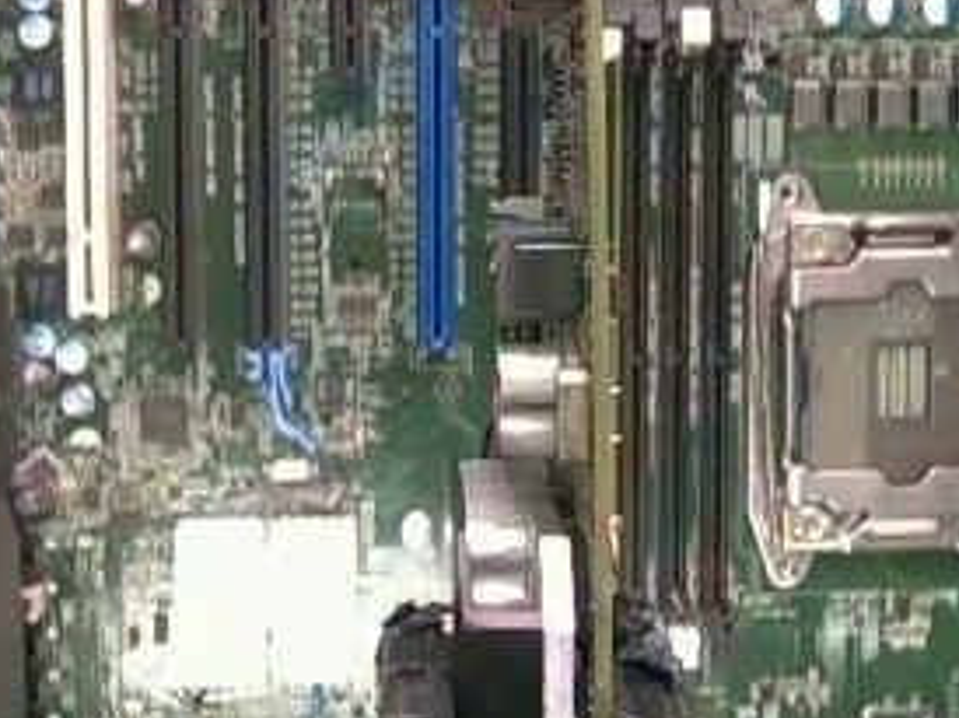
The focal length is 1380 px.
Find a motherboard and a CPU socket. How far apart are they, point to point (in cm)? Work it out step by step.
Motherboard: at (929, 43), depth ≈ 33.9 cm
CPU socket: at (897, 337), depth ≈ 34.1 cm
Difference across the image ≈ 7.3 cm
Depth difference = 34.1 - 33.9 = 0.2 cm
Total distance = √(difference across the image² + depth difference²) = √(7.3² + 0.2²) = 7.3 cm
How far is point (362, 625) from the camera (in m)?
0.34
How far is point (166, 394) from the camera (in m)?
0.34
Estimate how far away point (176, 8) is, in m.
0.33
